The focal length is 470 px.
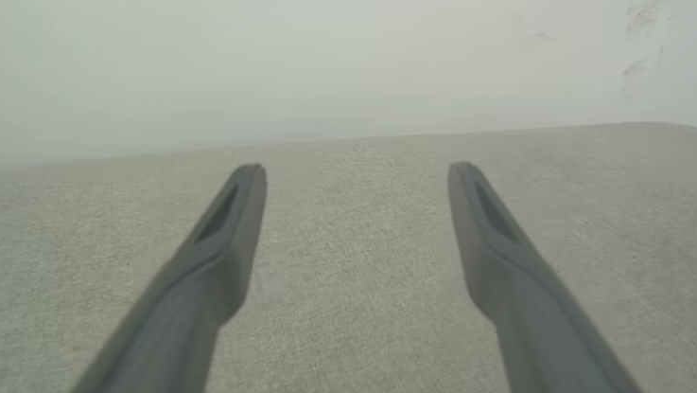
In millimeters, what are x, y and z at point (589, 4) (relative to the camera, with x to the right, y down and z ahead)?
(351, -279, 630)

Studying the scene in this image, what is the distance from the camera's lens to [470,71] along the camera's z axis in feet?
2.079

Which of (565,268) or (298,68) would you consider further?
(298,68)

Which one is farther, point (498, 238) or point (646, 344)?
point (646, 344)

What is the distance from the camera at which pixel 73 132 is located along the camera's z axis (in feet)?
1.723

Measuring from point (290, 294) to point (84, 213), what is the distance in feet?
0.525

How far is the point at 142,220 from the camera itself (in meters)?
0.317

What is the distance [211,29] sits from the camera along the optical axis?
50.5 centimetres

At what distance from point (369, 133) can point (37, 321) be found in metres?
0.462

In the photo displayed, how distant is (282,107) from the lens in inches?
22.88

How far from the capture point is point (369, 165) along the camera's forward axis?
402 millimetres

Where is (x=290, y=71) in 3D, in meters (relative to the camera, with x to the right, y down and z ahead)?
(-0.071, -0.153, 0.558)

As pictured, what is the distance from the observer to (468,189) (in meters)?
0.095

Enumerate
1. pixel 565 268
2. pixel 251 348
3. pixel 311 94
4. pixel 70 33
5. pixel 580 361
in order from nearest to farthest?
1. pixel 580 361
2. pixel 251 348
3. pixel 565 268
4. pixel 70 33
5. pixel 311 94

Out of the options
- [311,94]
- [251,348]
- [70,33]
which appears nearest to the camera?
[251,348]

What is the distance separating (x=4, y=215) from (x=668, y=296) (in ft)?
1.422

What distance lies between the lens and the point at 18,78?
479 millimetres

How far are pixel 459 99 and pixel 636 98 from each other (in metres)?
0.357

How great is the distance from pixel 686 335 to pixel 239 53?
483mm

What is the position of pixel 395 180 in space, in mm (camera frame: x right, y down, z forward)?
(39, -14, 384)

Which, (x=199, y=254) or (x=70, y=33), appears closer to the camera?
(x=199, y=254)

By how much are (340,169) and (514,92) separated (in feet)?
1.328

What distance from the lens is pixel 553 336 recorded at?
66 millimetres
